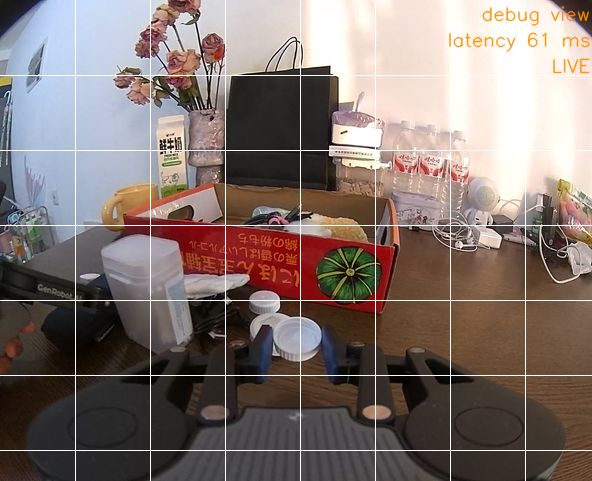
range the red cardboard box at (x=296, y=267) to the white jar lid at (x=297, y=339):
4.8 inches
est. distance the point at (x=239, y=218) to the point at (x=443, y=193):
18.2 inches
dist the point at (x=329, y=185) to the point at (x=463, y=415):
23.0 inches
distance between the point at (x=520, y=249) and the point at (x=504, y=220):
3.7 inches
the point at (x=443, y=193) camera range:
22.3 inches
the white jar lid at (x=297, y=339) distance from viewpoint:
5.8 inches
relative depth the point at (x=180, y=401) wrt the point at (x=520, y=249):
-15.6 inches
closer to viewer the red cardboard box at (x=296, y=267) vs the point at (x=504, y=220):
The red cardboard box at (x=296, y=267)
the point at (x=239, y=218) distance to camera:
20.3 inches
